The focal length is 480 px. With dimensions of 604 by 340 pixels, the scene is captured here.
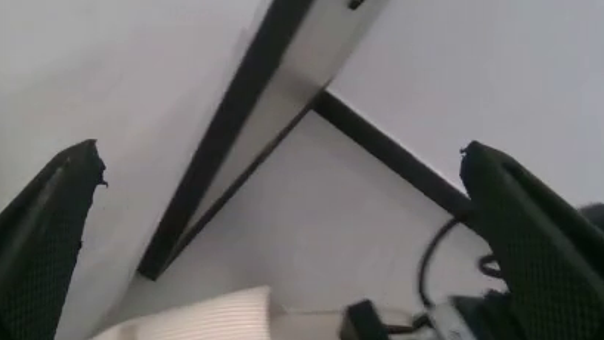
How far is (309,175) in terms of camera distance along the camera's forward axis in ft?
4.112

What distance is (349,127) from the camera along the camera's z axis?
135.6cm

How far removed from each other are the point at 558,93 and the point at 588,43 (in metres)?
0.118

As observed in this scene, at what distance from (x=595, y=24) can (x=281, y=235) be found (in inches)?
30.90

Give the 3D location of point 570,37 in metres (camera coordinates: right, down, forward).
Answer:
(0.558, -0.277, 1.077)

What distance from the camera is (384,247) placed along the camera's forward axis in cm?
124.8

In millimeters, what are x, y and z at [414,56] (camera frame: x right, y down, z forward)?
(265, -274, 1205)

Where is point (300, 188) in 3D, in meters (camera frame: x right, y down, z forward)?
(-0.010, 0.045, 1.210)

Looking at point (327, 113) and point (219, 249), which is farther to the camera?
point (327, 113)

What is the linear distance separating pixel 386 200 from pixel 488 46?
1.517ft

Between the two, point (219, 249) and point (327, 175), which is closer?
point (219, 249)

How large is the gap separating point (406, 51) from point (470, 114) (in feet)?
0.725

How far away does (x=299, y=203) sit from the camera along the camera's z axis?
1177 millimetres

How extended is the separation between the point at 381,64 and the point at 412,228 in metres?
0.448

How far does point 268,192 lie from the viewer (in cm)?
114.6

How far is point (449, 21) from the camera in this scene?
113.4cm

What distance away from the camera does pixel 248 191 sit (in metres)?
1.115

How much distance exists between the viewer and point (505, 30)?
43.56 inches

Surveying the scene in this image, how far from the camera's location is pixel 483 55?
3.772ft

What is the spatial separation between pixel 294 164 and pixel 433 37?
44.6cm

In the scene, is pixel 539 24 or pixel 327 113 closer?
pixel 539 24
